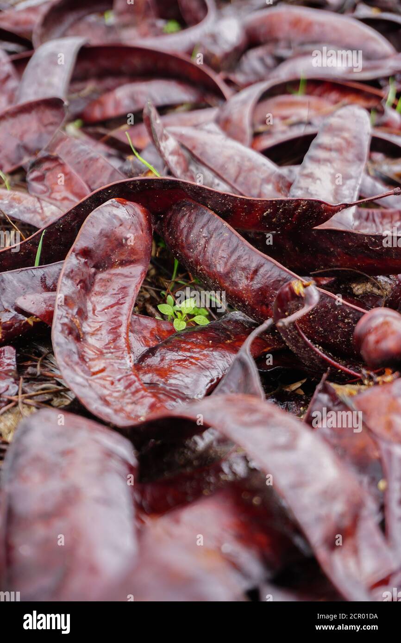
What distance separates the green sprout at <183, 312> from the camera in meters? 0.309
